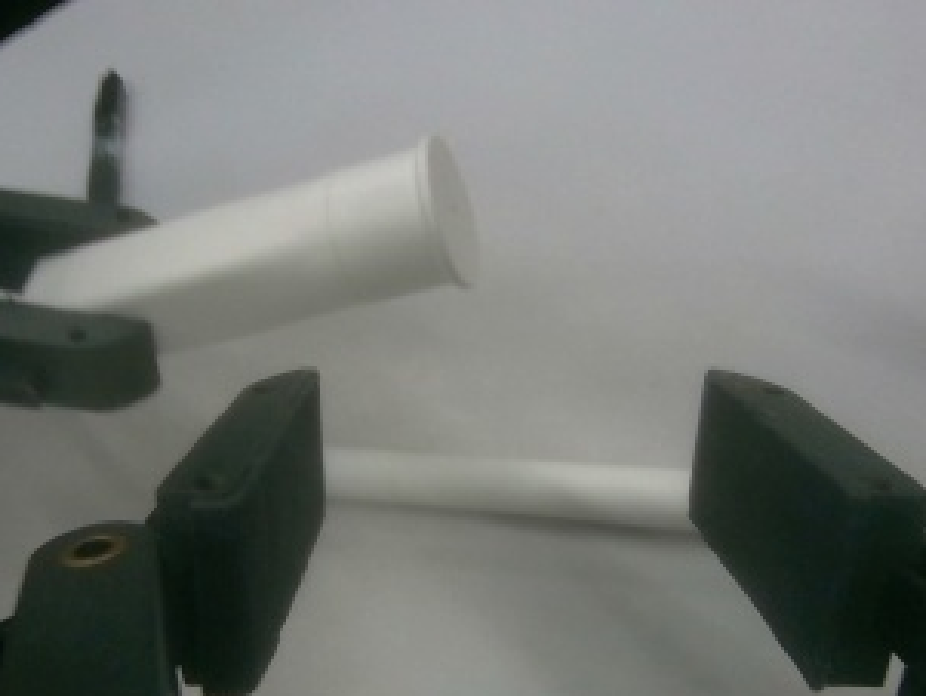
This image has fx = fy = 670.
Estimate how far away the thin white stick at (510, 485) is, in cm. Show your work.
Real size ≈ 1.3 cm
Edge pixels: (508, 515), (513, 460)
Apparent size = √((513 - 508)² + (515 - 460)²) = 55 px
Distance = focal length · real size / apparent size = 670 · 1.3 / 55 = 15.8 cm
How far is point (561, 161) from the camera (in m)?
0.230
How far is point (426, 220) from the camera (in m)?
0.110
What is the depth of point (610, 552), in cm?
14.9
